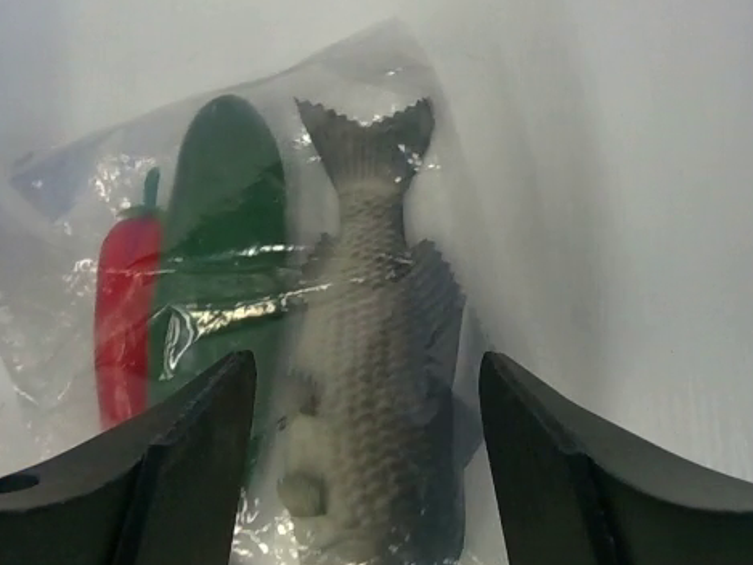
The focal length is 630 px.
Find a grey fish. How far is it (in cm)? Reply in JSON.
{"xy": [371, 480], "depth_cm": 19.3}
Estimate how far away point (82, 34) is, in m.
0.29
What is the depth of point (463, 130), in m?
0.24
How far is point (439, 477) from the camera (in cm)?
20.0
